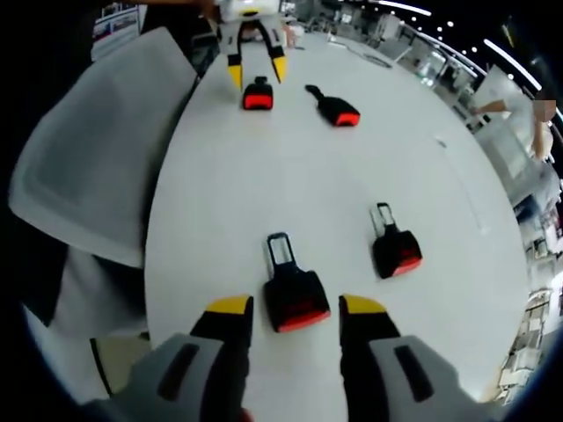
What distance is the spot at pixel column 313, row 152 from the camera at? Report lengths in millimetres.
241 millimetres
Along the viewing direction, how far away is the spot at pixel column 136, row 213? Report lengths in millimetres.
167 millimetres
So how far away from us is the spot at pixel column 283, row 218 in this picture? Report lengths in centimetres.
19.3 centimetres
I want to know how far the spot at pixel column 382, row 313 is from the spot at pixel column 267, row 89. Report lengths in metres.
0.325 metres
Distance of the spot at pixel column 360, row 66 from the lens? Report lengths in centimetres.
51.9 centimetres
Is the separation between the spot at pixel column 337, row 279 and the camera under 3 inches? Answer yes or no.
No
